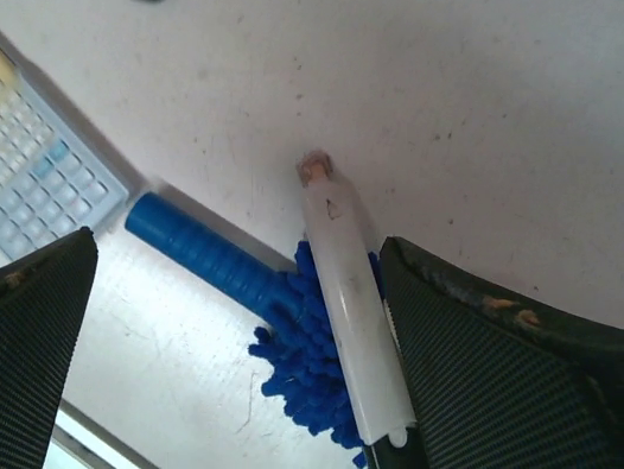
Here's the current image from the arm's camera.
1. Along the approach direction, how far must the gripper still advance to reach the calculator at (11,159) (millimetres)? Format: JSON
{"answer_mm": 94}
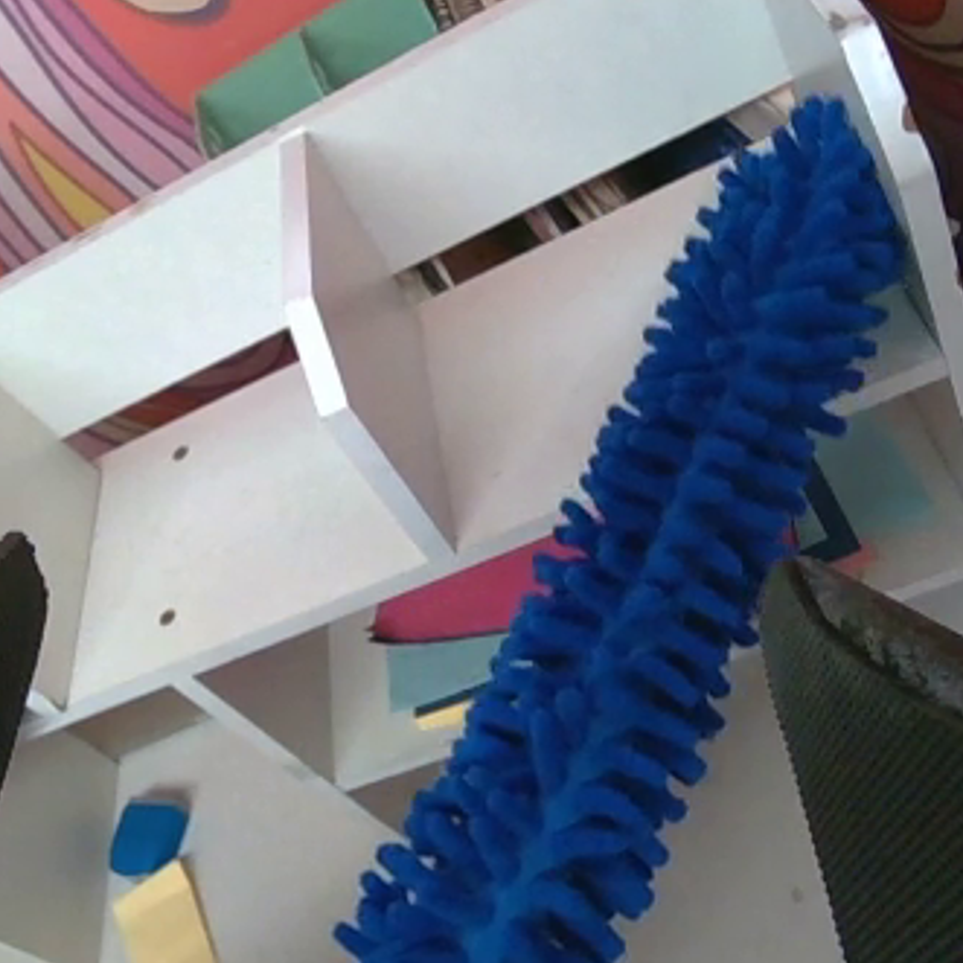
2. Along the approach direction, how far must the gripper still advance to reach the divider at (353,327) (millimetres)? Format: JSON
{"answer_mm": 211}
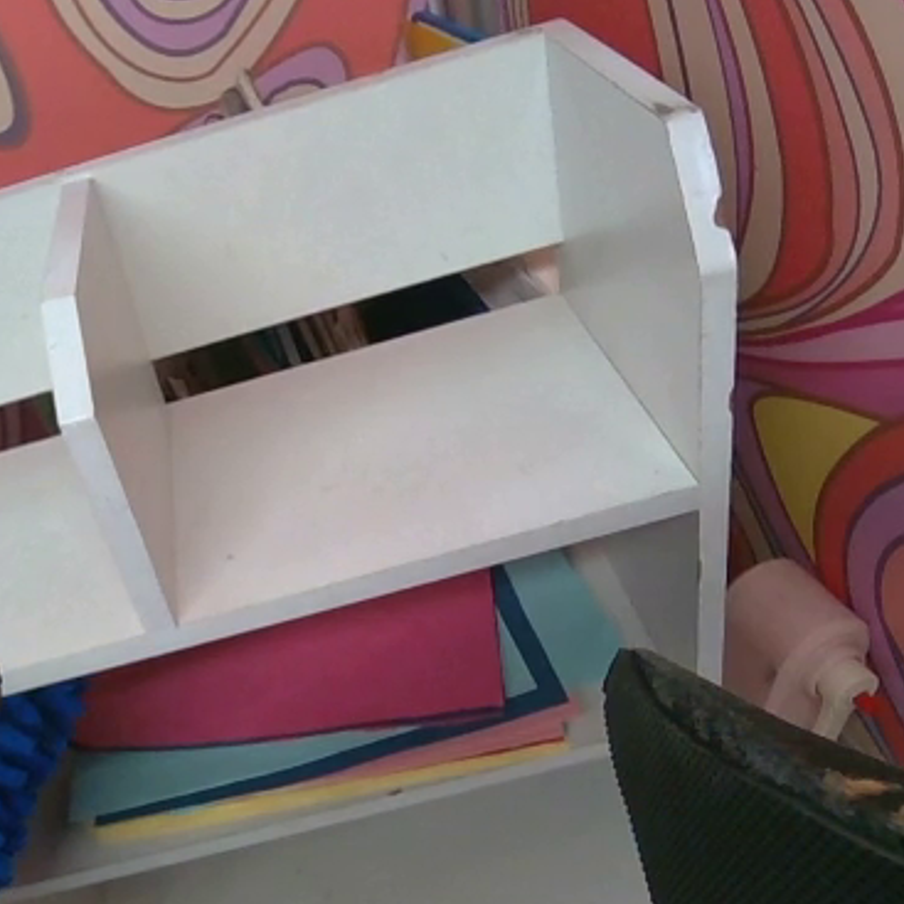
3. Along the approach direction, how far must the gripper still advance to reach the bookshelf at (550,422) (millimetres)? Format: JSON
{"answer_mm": 190}
